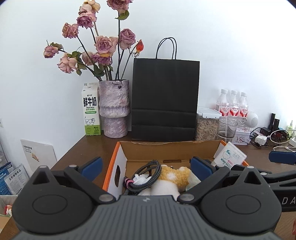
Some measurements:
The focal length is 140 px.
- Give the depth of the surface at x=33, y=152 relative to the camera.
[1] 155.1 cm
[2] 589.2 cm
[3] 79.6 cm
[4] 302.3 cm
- 3
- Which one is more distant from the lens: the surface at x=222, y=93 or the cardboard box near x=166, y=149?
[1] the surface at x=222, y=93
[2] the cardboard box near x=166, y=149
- 1
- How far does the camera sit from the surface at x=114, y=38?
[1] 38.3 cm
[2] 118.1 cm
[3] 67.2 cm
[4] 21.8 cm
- 1
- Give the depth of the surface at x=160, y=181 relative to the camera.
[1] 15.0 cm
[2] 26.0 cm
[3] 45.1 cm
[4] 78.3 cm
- 2
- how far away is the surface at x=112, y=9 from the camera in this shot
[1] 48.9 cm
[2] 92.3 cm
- 1
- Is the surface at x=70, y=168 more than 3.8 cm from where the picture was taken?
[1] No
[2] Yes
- 2
